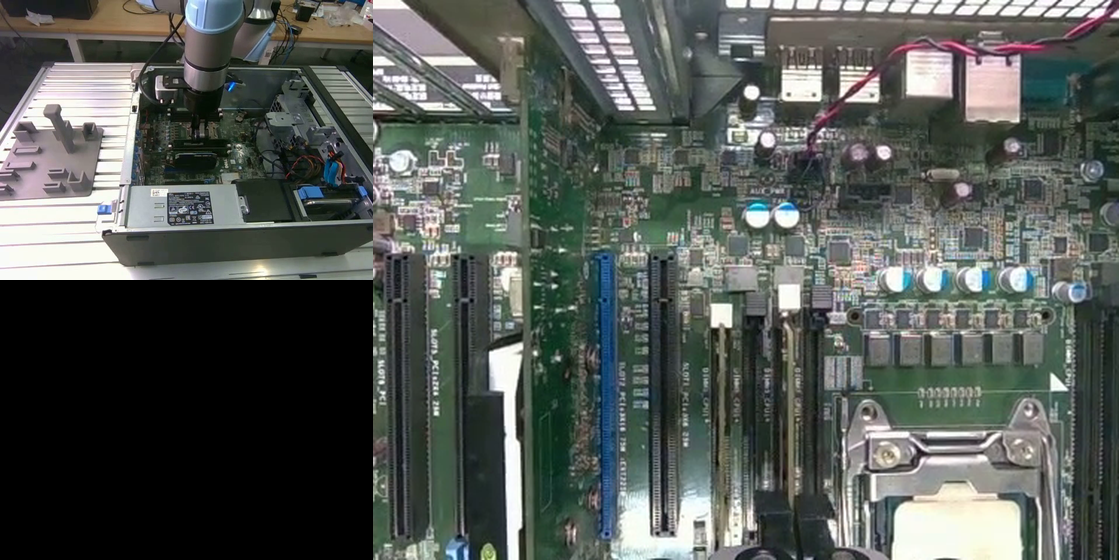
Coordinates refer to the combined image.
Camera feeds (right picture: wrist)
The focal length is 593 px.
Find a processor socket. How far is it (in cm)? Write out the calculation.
Pixel: (957, 523)
Endpoints: (842, 498), (1060, 498)
Size in the image = 1060 - 842 = 218 px
True size: about 7.3 cm
Depth = focal length * true size / size in the image = 593 * 7.3 / 218 = 19.9 cm
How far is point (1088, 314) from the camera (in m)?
0.20
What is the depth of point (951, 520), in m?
0.19
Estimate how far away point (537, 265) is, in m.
0.12
